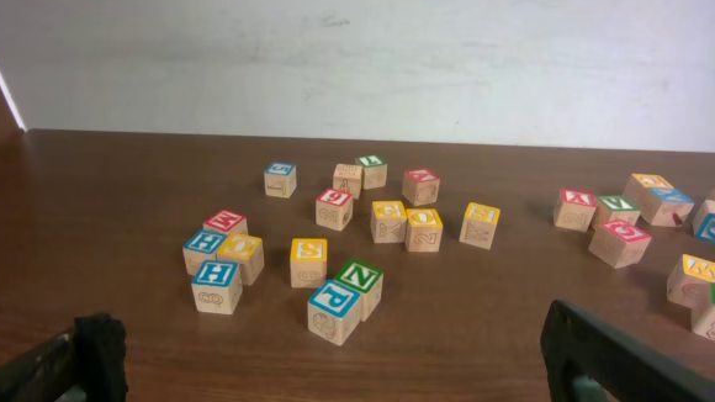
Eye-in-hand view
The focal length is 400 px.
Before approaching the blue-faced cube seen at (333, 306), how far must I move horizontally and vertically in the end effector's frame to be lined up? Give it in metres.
0.010 right; 0.128 down
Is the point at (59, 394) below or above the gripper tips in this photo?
below
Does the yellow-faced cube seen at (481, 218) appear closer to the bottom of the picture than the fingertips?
no
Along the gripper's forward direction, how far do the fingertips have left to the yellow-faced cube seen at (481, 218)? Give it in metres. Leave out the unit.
0.264
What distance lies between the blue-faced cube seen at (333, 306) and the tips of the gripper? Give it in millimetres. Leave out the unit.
198
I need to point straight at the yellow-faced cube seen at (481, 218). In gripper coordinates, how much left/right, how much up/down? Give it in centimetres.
15.5 right; 12.2 down
